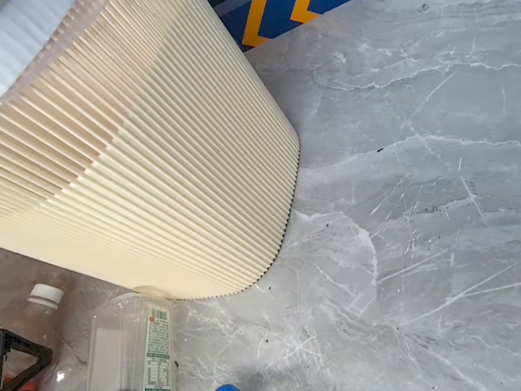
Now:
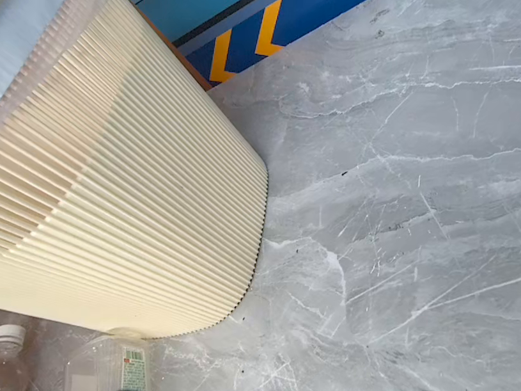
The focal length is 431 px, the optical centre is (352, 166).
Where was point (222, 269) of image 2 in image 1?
[251, 237]
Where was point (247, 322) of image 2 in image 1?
[273, 292]
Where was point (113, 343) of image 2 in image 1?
[139, 301]
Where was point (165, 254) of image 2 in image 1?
[198, 217]
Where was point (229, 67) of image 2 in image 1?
[262, 32]
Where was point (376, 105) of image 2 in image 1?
[417, 81]
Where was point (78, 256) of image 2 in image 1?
[115, 212]
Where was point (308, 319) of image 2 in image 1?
[336, 295]
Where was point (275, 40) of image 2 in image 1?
[312, 7]
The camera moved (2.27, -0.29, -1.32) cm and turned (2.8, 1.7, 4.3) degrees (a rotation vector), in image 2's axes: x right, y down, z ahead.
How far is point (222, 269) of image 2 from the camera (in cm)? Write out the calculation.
Same point in image 1: (251, 237)
Lens distortion: small, but non-square pixels can throw off triangulation
Depth by eye ≈ 39.3 cm
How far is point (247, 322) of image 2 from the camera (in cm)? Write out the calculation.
Same point in image 1: (273, 292)
Lens distortion: small, but non-square pixels can throw off triangulation
Depth by eye ≈ 40.6 cm
